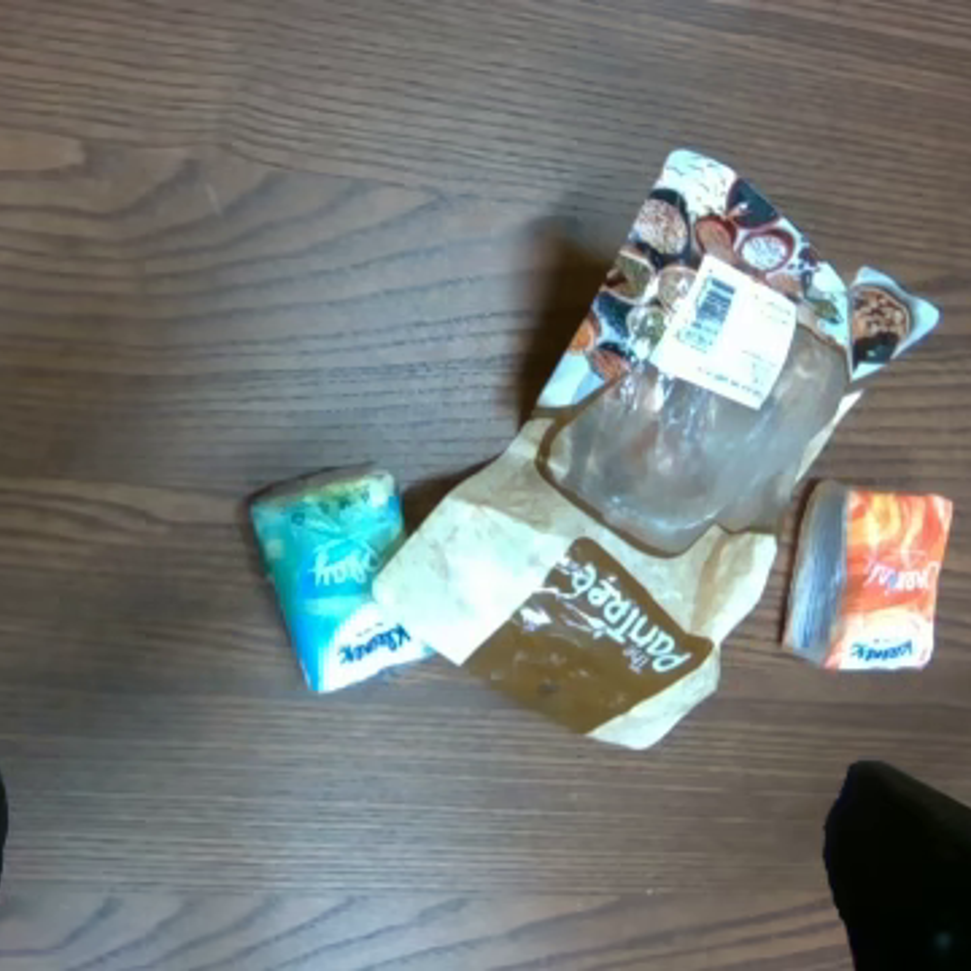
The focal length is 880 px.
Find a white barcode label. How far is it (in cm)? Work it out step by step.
Location: (732, 322)
Endpoints: (704, 386), (756, 282)
Span in pixels = √((756 − 704)² + (386 − 282)²) = 116 px
Real span ≈ 3.8 cm
Depth = focal length × real span ÷ span in pixels = 880 × 3.8 ÷ 116 = 28.8 cm
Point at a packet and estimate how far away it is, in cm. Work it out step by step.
Location: (330, 521)
Endpoints: (316, 476), (371, 674)
Span in pixels = √((371 − 316)² + (674 − 476)²) = 205 px
Real span ≈ 7.5 cm
Depth = focal length × real span ÷ span in pixels = 880 × 7.5 ÷ 205 = 32.2 cm
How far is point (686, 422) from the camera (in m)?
0.309
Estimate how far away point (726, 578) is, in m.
0.324
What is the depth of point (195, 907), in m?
0.346
